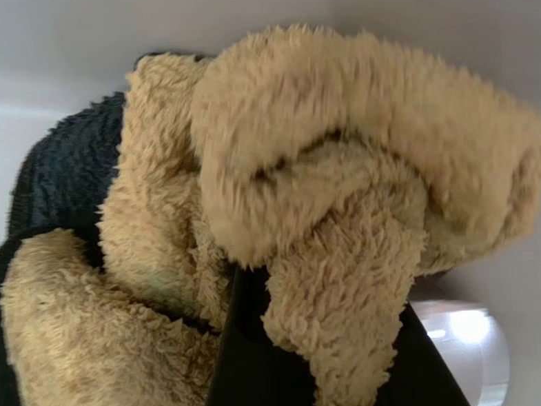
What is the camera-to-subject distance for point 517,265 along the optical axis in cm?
13.8

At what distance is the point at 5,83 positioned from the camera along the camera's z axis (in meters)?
0.14

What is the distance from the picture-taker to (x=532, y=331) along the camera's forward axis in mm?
136

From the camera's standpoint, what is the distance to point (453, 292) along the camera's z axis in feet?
0.46

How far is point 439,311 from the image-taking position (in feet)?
0.45

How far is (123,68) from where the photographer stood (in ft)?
0.47

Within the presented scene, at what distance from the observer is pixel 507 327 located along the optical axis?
0.451 feet

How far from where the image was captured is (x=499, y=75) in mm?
138

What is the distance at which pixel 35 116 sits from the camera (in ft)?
0.48
